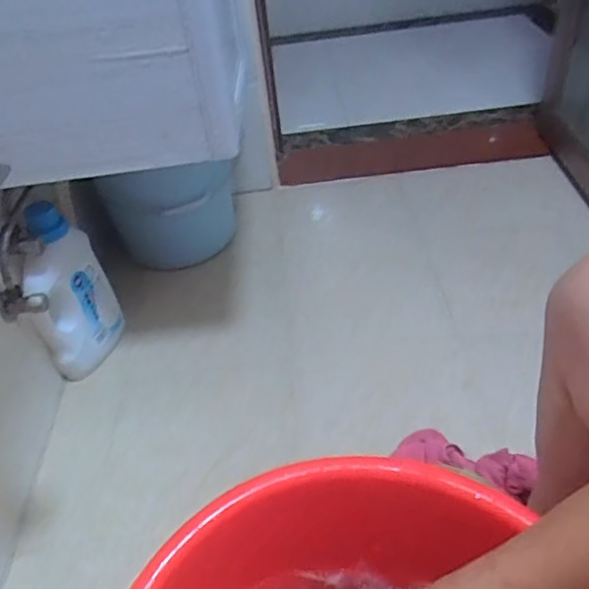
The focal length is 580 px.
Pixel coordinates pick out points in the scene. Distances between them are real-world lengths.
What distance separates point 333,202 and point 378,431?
0.627 metres

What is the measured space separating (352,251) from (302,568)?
73.4cm

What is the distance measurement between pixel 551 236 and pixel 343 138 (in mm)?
684

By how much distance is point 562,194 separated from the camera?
1372mm

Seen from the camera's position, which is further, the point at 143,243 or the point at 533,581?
the point at 143,243

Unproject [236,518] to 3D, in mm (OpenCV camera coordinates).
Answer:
(-46, 178, 458)

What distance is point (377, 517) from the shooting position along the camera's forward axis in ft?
1.636

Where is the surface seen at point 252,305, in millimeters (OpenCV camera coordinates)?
(-81, 21, 1103)

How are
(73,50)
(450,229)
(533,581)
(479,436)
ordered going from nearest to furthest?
1. (533,581)
2. (73,50)
3. (479,436)
4. (450,229)

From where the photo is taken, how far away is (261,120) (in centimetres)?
141.0

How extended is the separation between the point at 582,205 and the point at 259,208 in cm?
76.4

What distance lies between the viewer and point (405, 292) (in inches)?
43.33

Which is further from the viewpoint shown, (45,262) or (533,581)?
(45,262)

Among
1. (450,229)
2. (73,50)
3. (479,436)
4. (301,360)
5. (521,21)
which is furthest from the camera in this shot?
(521,21)

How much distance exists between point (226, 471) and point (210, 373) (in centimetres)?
18.2

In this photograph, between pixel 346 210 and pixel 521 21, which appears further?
pixel 521 21

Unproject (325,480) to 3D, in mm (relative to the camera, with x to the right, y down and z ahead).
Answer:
(25, 150, 465)

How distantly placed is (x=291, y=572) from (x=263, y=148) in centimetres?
110.9

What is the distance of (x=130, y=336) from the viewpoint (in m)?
1.091

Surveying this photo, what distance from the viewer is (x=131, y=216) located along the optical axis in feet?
3.984

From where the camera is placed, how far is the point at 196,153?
762mm

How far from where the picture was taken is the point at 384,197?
53.63 inches

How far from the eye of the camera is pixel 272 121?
151.3 centimetres
